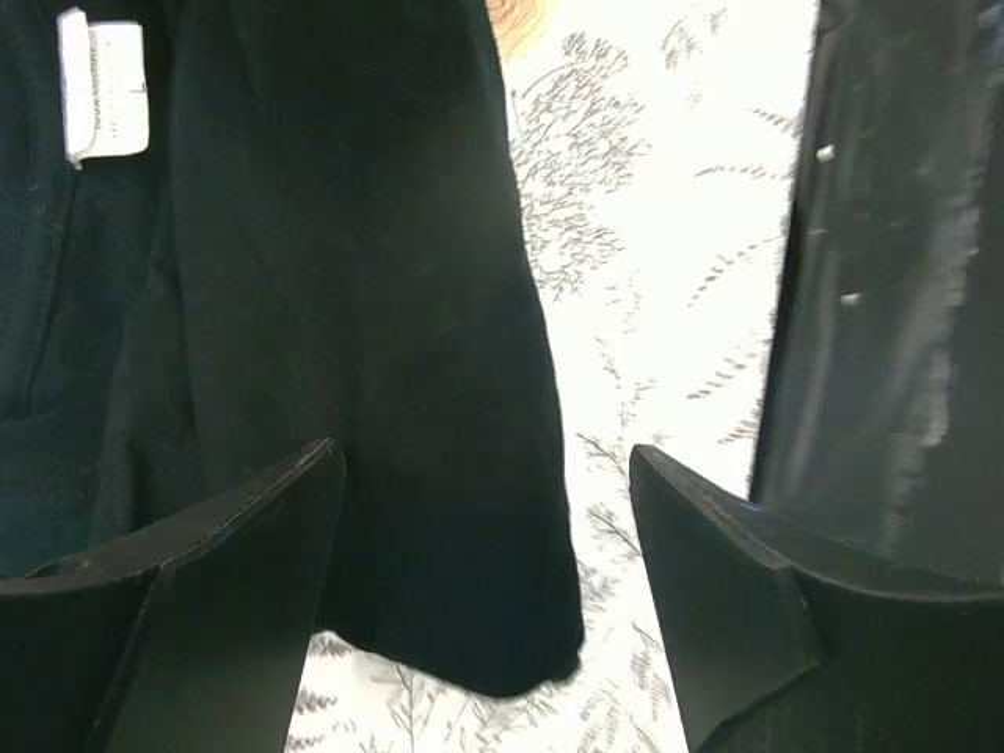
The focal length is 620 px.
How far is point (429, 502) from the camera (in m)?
0.183
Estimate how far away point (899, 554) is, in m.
0.233
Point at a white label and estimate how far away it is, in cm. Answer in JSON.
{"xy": [105, 110], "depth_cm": 15.2}
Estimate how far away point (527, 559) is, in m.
0.191
